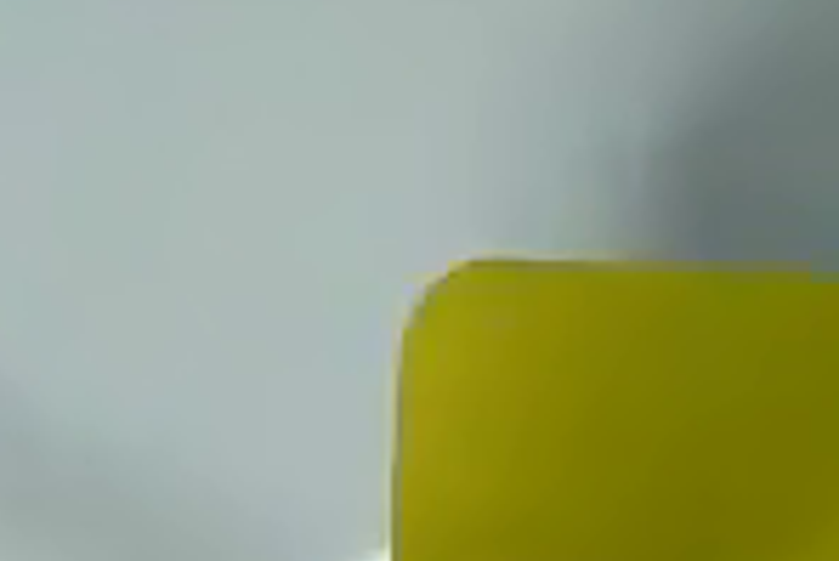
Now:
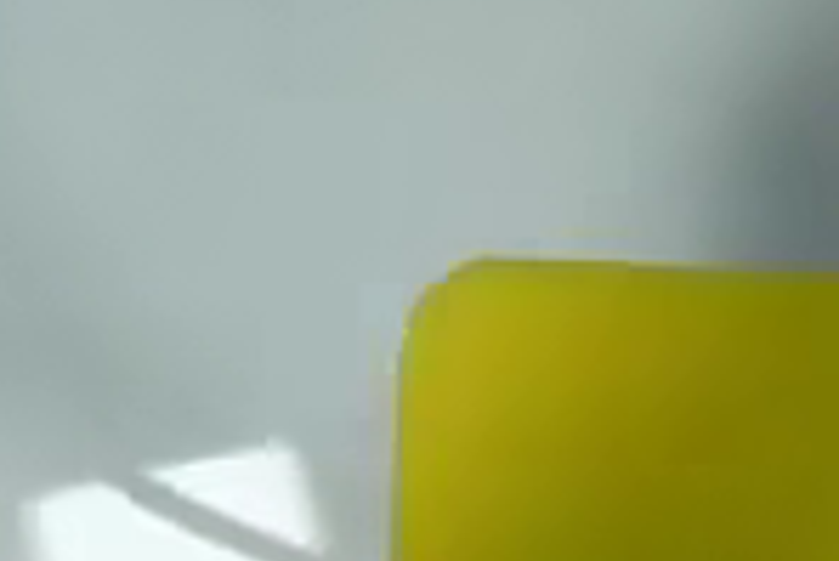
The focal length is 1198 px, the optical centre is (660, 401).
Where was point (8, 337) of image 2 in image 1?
[324, 90]
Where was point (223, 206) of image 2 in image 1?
out of view
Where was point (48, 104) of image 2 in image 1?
out of view
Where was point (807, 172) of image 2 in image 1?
out of view
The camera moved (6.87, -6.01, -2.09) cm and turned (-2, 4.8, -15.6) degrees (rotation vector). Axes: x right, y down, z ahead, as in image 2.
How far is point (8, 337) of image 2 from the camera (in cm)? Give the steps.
In image 1: (324, 90)
Lens distortion: too large to triangulate
Estimated depth ≈ 20.1 cm
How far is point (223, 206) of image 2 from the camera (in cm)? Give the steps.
In image 1: out of view, so can't triangulate
Estimated depth ≈ 20.0 cm
